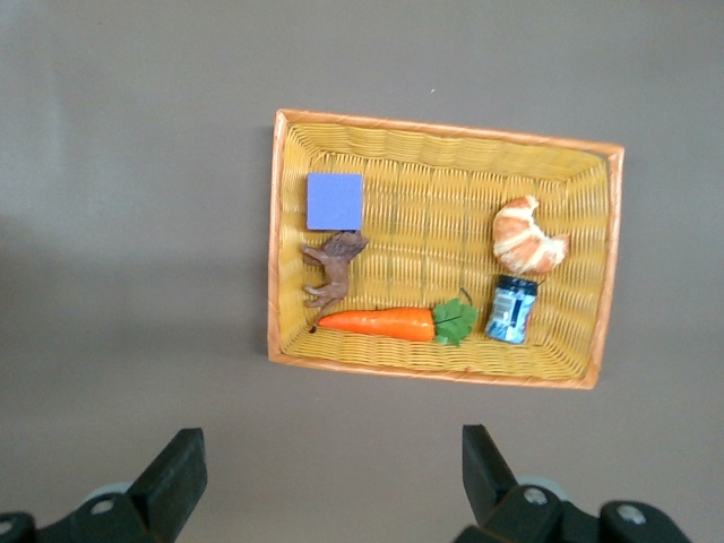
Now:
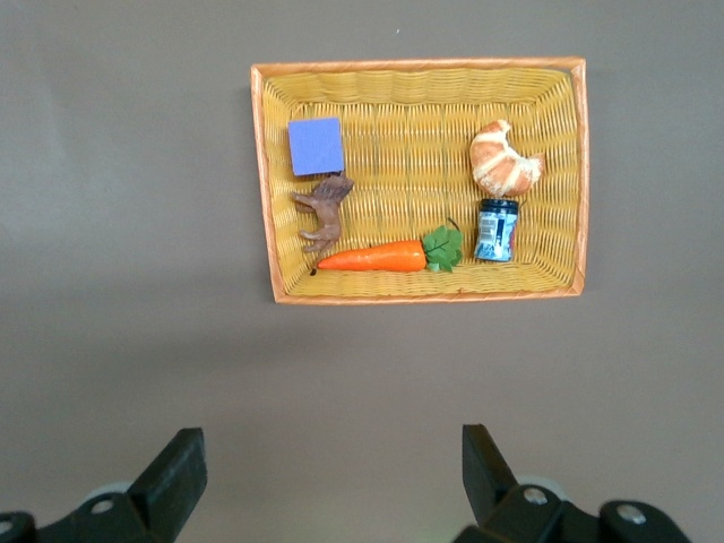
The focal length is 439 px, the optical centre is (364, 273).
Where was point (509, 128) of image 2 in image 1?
[536, 205]
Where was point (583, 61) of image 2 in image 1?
[621, 150]
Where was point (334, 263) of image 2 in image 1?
[336, 322]
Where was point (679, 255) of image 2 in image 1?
[695, 354]
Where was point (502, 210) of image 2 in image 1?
[521, 291]
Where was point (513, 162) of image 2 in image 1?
[537, 242]
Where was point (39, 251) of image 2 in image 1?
[18, 270]
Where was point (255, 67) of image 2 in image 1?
[281, 112]
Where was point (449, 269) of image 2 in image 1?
[457, 343]
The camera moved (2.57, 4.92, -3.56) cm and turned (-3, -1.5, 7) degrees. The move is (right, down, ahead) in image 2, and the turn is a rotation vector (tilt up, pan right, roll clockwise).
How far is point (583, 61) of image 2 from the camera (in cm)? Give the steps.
Match in image 1: (621, 150)
Lens distortion: small
With the camera's turn undone = (621, 150) rotated by (3, 1.5, -7) degrees = (623, 90)
Parallax in x = 623 − 583 = 40 px
Pixels from centre = 623 − 364 = 259 px
Depth = (focal length × move right − pixels from centre × move ahead) / parallax = (439 × 2.57 − 259 × (-3.56)) / 40 = (1128.23 − (-922.04)) / 40 = 2050.27 / 40 = 51.3 cm
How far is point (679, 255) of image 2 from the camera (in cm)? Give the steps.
Match in image 1: (695, 354)
Lens distortion: small
With the camera's turn undone = (695, 354) rotated by (3, 1.5, -7) degrees = (718, 290)
Parallax in x = 718 − 679 = 39 px
Pixels from centre = 718 − 364 = 354 px
Depth = (focal length × move right − pixels from centre × move ahead) / parallax = (439 × 2.57 − 354 × (-3.56)) / 39 = (1128.23 − (-1260.24)) / 39 = 2388.47 / 39 = 61.2 cm
